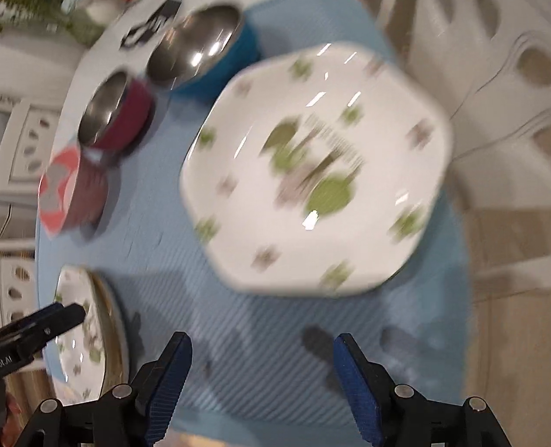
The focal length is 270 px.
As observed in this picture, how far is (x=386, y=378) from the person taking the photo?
0.239 feet

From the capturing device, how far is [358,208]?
0.531ft

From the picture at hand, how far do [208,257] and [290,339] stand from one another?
90mm

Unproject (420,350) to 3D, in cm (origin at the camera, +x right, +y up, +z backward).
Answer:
(8.9, -7.2, -13.1)

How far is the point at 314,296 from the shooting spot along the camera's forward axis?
0.542ft

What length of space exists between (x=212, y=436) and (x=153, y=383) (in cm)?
17.1

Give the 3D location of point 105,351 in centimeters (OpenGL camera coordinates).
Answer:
(-16.4, -11.7, -19.9)

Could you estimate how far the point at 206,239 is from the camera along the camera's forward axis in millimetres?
180

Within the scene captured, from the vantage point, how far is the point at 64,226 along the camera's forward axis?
0.249 m

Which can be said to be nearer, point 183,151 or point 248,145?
point 248,145

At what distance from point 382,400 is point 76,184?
324 millimetres

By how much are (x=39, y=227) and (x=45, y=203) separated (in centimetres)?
22.9

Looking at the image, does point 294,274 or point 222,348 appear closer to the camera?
point 294,274

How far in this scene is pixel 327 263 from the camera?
0.506 ft

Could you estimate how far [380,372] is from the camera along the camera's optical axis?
0.076m

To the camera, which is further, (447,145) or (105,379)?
(105,379)

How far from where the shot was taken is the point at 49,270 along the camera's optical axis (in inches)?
14.31

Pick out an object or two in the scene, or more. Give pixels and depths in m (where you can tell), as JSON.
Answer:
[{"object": "blue steel bowl", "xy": [204, 48]}, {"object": "maroon steel bowl", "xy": [117, 112], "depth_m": 0.236}, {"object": "pink bowl", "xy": [65, 190], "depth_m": 0.309}]
